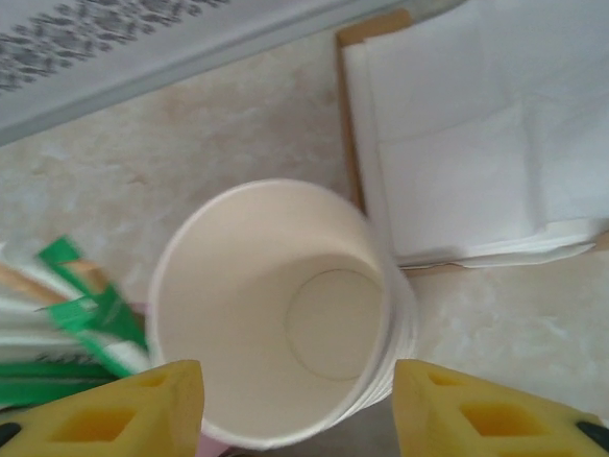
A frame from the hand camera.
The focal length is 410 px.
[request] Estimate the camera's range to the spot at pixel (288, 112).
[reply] Around 40.9 cm.
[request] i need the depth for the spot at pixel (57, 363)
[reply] Depth: 20.6 cm.
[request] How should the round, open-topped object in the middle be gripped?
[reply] Gently by its side, without crushing it
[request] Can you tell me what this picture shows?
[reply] Two yellow gripper fingers reach toward a pale stacked cup on a mottled beige surface, with folded white napkins at the upper right, green and white items at the left and a patterned white edge at the top.
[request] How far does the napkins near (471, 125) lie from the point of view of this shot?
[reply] About 30.3 cm.
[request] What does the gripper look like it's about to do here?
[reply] Pick up a cup
